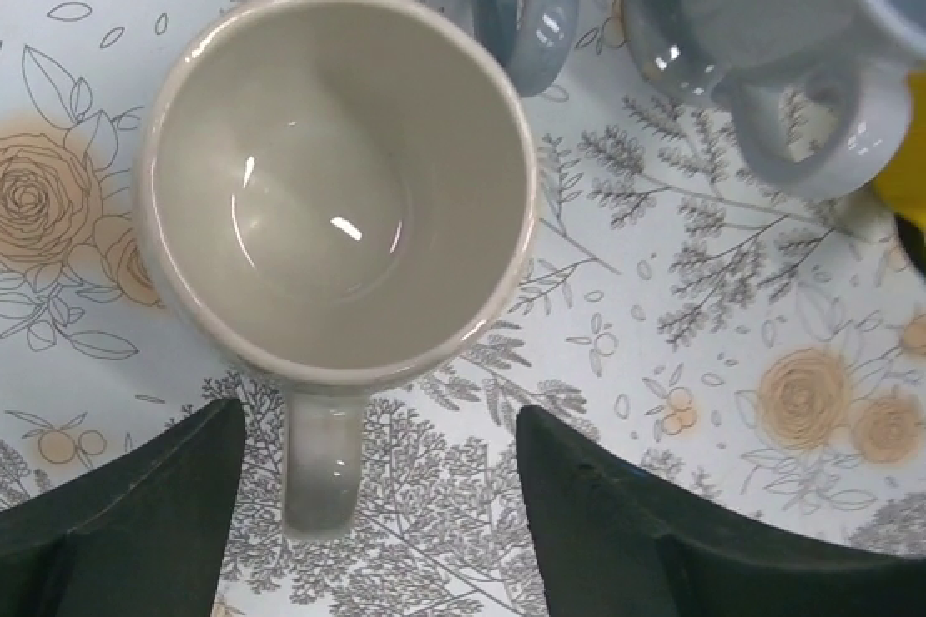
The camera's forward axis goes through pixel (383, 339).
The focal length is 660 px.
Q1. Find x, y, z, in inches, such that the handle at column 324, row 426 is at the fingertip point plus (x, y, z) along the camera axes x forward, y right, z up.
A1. -0.3, -0.5, 0.0

